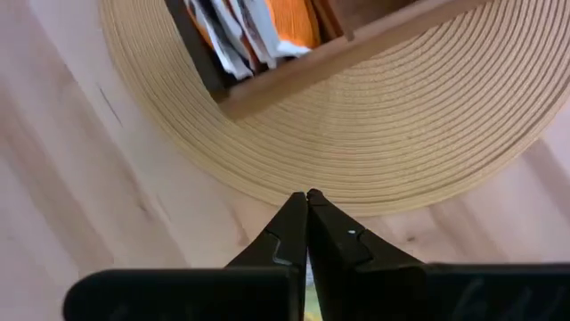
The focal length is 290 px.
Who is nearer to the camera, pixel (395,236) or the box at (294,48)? box at (294,48)
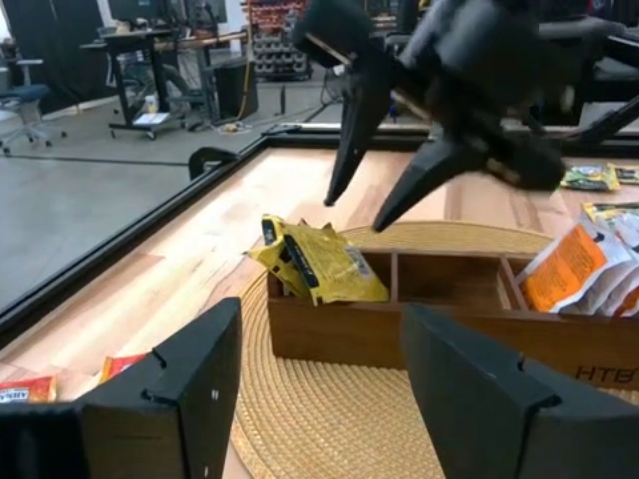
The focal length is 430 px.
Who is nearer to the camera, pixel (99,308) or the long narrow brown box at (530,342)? long narrow brown box at (530,342)
